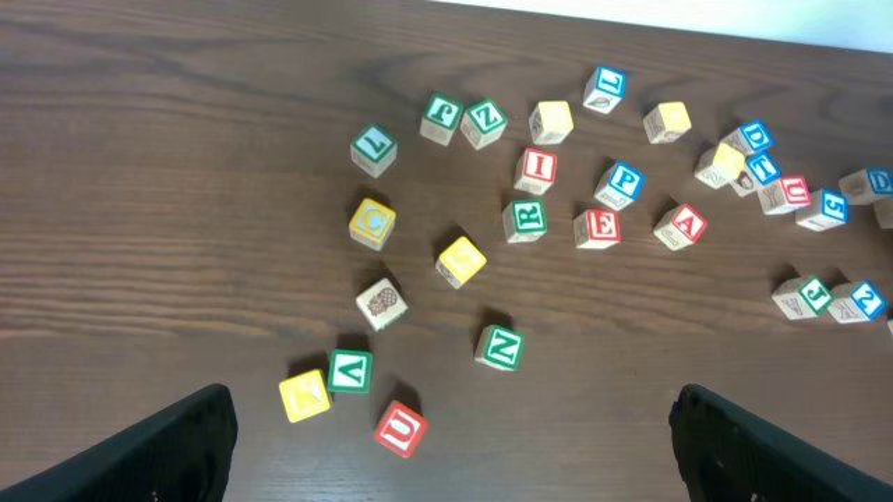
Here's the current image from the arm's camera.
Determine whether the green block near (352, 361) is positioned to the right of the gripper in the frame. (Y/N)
N
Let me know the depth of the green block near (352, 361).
13.6 in
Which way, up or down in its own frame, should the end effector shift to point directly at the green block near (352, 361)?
down
